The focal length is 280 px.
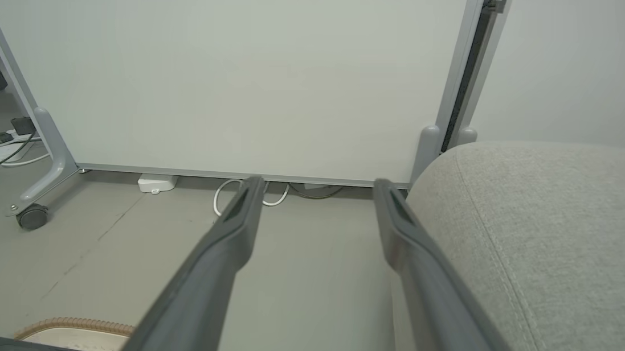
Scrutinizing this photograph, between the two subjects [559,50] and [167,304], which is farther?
[559,50]

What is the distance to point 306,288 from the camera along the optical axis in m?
0.559

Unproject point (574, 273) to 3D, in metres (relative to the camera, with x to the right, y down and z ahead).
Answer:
(0.174, 0.066, 0.175)

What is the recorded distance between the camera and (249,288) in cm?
56.0

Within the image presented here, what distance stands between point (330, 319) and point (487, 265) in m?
0.367

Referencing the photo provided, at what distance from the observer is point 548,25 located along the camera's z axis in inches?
18.45

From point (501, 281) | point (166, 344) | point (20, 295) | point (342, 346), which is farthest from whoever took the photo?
point (20, 295)

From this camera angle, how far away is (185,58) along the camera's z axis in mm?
585

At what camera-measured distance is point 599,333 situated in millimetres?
144

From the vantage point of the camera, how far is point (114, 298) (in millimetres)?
540

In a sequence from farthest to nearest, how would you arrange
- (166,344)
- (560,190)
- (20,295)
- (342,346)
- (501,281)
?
(20,295) > (342,346) > (560,190) > (501,281) > (166,344)

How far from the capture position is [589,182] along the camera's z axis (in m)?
0.243

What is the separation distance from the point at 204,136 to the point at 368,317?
0.546 meters

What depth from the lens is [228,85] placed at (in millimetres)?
609

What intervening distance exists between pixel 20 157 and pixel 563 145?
4.834 feet

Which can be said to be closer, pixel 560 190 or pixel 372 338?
pixel 560 190

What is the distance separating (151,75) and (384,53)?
50.1 cm

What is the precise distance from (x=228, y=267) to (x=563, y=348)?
193mm

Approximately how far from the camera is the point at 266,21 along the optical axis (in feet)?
1.725

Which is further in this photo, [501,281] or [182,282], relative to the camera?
[501,281]

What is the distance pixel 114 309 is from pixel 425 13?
0.792 metres

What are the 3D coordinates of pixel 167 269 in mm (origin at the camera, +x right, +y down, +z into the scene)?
(-308, 199, 595)

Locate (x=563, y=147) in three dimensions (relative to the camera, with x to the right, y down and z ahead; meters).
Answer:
(0.306, -0.035, 0.322)
